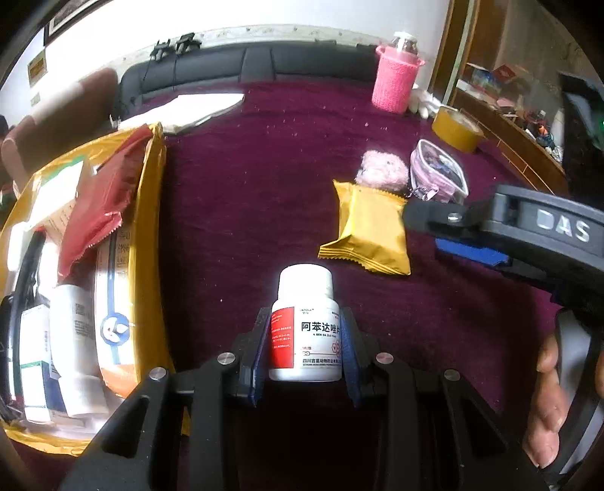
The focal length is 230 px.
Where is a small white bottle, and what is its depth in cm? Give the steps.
Position in the image: (305, 317)
Endpoints: (270, 322), (339, 322)
Size in pixels = 339 - 270 = 69 px
Real size ≈ 3.1 cm
Depth = focal length · real size / size in pixels = 230 · 3.1 / 69 = 10.3 cm
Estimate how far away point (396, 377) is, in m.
0.065
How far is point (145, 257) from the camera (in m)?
0.109
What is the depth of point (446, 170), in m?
0.196
